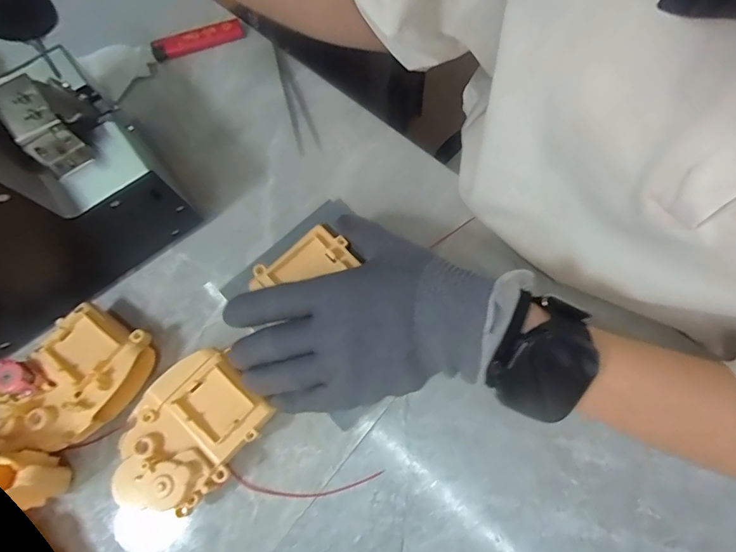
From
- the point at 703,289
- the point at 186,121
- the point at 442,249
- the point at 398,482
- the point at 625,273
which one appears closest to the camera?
the point at 703,289

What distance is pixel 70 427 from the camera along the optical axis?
0.30 m

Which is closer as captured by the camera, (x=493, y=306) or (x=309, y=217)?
(x=493, y=306)

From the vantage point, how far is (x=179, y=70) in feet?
1.33

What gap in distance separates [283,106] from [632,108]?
28.1 cm

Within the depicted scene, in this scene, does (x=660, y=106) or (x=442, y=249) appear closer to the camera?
(x=660, y=106)

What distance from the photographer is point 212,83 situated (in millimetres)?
401

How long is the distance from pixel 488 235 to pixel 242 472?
0.25 m

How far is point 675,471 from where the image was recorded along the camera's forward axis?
0.928 ft

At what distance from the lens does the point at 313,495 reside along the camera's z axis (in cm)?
30.0

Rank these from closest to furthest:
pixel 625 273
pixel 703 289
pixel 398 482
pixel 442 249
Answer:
pixel 703 289 → pixel 625 273 → pixel 398 482 → pixel 442 249

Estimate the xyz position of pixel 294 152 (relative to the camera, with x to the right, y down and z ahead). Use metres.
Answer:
(-0.060, -0.103, 0.373)

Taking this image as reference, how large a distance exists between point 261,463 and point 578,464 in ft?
0.71

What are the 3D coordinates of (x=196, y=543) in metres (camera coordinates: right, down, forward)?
(-0.111, 0.175, 0.298)

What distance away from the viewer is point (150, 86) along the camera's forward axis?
15.80 inches

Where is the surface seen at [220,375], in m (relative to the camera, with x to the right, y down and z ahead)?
(-0.096, 0.065, 0.298)

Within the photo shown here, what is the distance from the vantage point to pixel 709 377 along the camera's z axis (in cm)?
21.0

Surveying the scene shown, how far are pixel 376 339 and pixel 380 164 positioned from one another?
0.18m

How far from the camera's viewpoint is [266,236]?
1.147ft

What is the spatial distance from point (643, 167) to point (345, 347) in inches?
6.92

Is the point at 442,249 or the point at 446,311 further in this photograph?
the point at 442,249

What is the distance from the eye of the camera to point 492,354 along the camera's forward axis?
22.0 centimetres

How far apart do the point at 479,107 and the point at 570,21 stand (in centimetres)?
19.1
